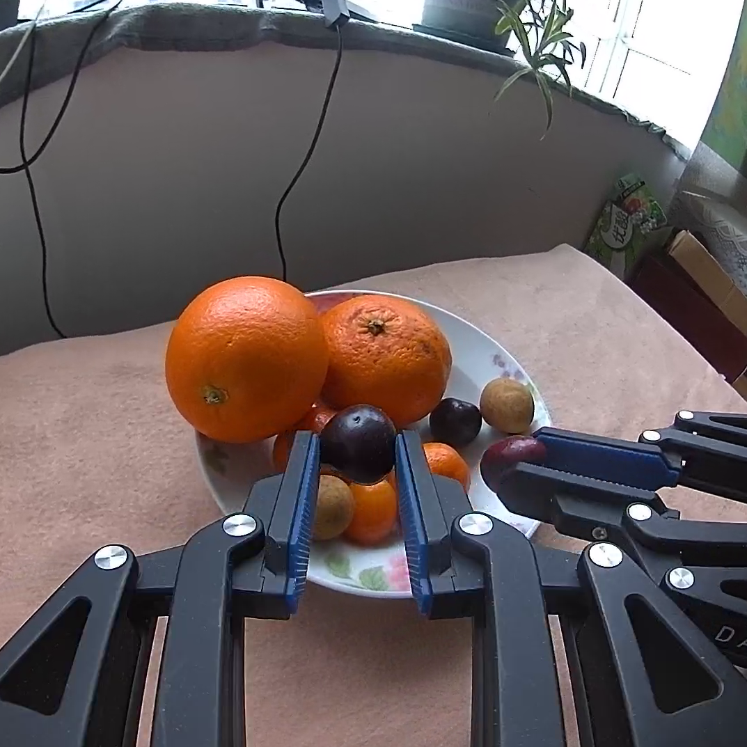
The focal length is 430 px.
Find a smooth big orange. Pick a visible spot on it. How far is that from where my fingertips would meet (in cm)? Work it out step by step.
Where the fingertips would meet: pixel (356, 445), depth ≈ 13.1 cm
Smooth big orange: pixel (247, 346), depth ≈ 13.8 cm
Ahead = object depth − fingertip depth = 13.8 − 13.1 = 0.7 cm
Right of the fingertips ≈ -3.6 cm
Down from the fingertips ≈ -3.1 cm
Total distance = √(ahead² + right² + down²) = √(0.7² + (-3.6)² + (-3.1)²) = 4.8 cm
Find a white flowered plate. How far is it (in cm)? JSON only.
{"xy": [344, 566], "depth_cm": 14.4}
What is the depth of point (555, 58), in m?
0.314
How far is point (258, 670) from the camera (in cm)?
12.5
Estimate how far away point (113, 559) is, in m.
0.064
